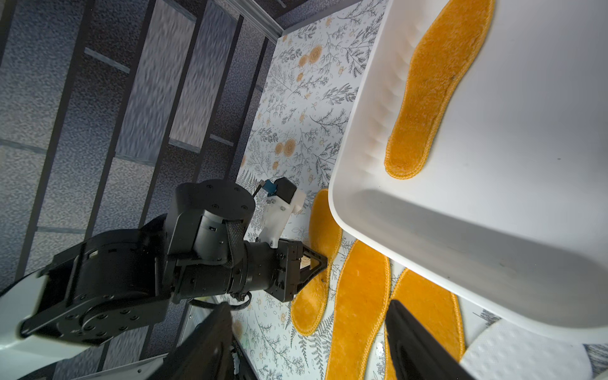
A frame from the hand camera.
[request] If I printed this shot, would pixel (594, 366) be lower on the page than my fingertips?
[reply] Yes.
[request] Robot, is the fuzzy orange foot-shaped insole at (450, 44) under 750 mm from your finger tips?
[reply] Yes.
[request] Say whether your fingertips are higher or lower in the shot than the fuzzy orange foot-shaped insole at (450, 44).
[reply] Lower.
